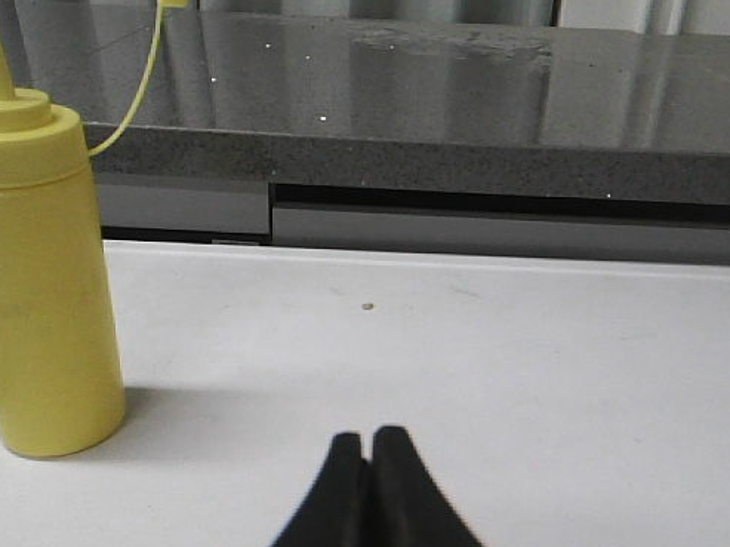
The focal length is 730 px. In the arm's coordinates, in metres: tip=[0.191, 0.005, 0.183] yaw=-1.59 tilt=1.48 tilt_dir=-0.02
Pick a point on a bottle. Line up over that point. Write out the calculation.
Bottle: pixel (12, 174)
Spot straight below the gripper: below the picture
Gap right in the picture ≈ -0.146 m
Gap up in the picture ≈ 0.191 m
Picture right, in the arm's axes = (cos(yaw), sin(yaw)) = (cos(-1.59), sin(-1.59)) = (-0.019, -1.000)
Picture up, in the arm's axes = (-sin(yaw), cos(yaw)) = (1.000, -0.019)
Move = gap right × picture right + gap up × picture up = -0.146 × (-0.019, -1.000) + 0.191 × (1.000, -0.019) = (0.194, 0.142) m
Goal = tip + move = (0.191, 0.005) + (0.194, 0.142) = (0.385, 0.147) m
Length of the move = √(0.194² + 0.142²) = 0.240 m
Lined up before moving (within 0.02 m)? 0.240 ≥ 0.02, so no
